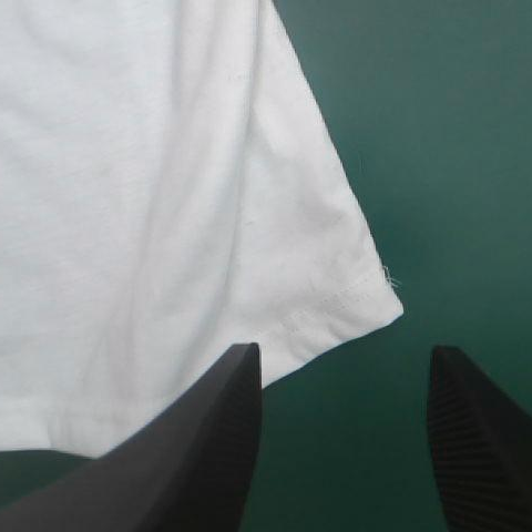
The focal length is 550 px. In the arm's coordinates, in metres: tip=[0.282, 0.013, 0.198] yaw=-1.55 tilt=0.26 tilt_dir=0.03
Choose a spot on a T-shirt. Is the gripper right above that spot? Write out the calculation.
T-shirt: at (131, 200)
Spot straight below the gripper: (341, 292)
Gap right in the image ≈ -0.086 m
Gap up in the image ≈ 0.036 m
Image right, in the arm's axes = (cos(yaw), sin(yaw)) = (cos(-1.55), sin(-1.55)) = (0.021, -1.000)
Image up, in the arm's axes = (-sin(yaw), cos(yaw)) = (1.000, 0.021)
Move = gap right × image right + gap up × image up = -0.086 × (0.021, -1.000) + 0.036 × (1.000, 0.021) = (0.034, 0.087) m
New position = tip + move = (0.282, 0.013) + (0.034, 0.087) = (0.316, 0.100) m
Length of the move = √(0.034² + 0.087²) = 0.093 m
Lined up (within 0.02 m)? 0.093 ≥ 0.02, so no
